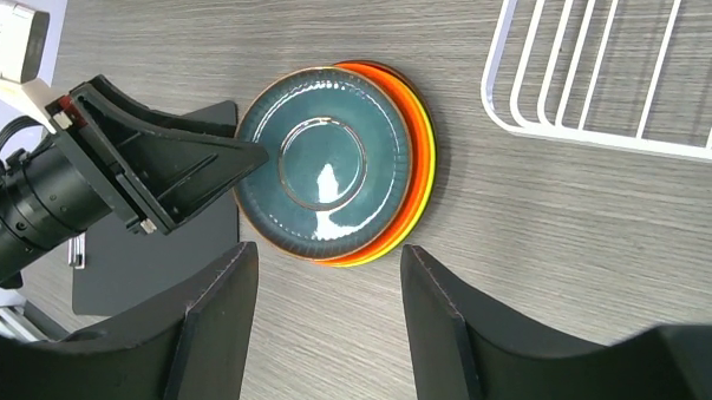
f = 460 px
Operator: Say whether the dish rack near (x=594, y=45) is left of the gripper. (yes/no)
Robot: no
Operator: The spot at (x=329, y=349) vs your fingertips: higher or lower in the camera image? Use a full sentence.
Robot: In the camera image, the spot at (x=329, y=349) appears lower than the fingertips.
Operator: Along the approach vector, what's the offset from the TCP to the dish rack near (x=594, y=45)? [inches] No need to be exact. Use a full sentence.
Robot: The gripper's remaining advance to be level with the dish rack near (x=594, y=45) is 7 in.
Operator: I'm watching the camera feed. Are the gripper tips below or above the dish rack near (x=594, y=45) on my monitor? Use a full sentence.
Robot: In the picture, the gripper tips are below the dish rack near (x=594, y=45).
